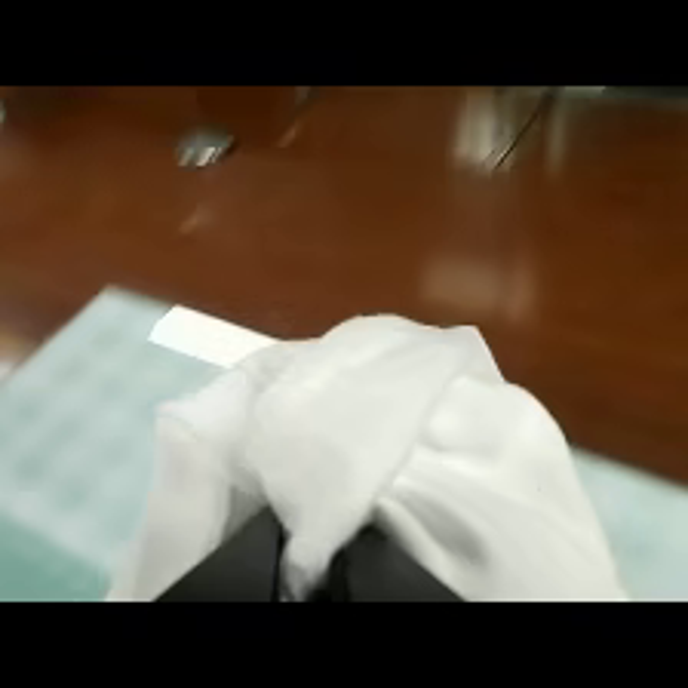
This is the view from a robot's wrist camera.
Question: I want to know how far the spot at (99, 443) is from the camera.
1. 1157mm 2. 818mm
Answer: 2.

Question: I want to know how far the spot at (38, 517) is from the camera.
1. 7858mm 2. 3617mm 3. 767mm 4. 1665mm
Answer: 3.

Question: I want to know how far the spot at (686, 431) is from the camera.
1. 338mm 2. 706mm
Answer: 2.

Question: I want to know how far the spot at (683, 480) is from the camera.
1. 673mm 2. 1012mm 3. 1521mm
Answer: 1.

Question: I want to know how far the spot at (35, 511) is from the camera.
1. 773mm 2. 1531mm
Answer: 1.

Question: I want to know how far the spot at (618, 422) is from the camera.
1. 725mm 2. 354mm
Answer: 1.

